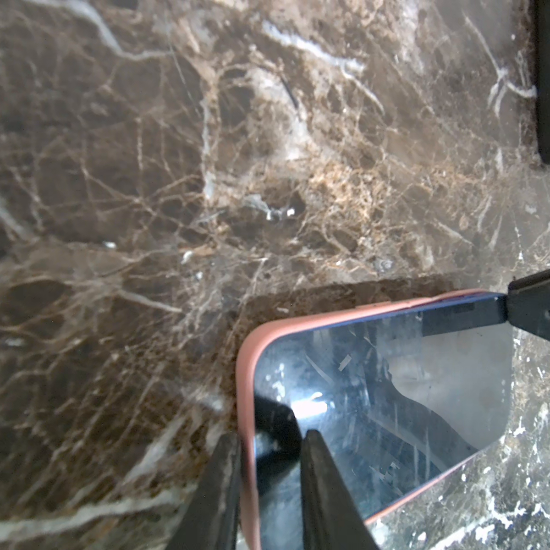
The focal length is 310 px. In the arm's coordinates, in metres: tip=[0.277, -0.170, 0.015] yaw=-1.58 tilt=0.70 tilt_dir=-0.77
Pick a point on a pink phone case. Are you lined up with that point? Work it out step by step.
Pink phone case: pixel (244, 381)
Going straight down, the gripper lands at: (267, 452)
Gap right in the picture ≈ -0.008 m
Gap up in the picture ≈ 0.022 m
Picture right, in the arm's axes = (cos(yaw), sin(yaw)) = (cos(-1.58), sin(-1.58)) = (-0.009, -1.000)
Picture up, in the arm's axes = (-sin(yaw), cos(yaw)) = (1.000, -0.009)
Move = gap right × picture right + gap up × picture up = -0.008 × (-0.009, -1.000) + 0.022 × (1.000, -0.009) = (0.022, 0.008) m
Goal = tip + move = (0.277, -0.170) + (0.022, 0.008) = (0.299, -0.162) m
Length of the move = √(0.022² + 0.008²) = 0.023 m
Lined up (within 0.02 m)? 0.023 ≥ 0.02, so no
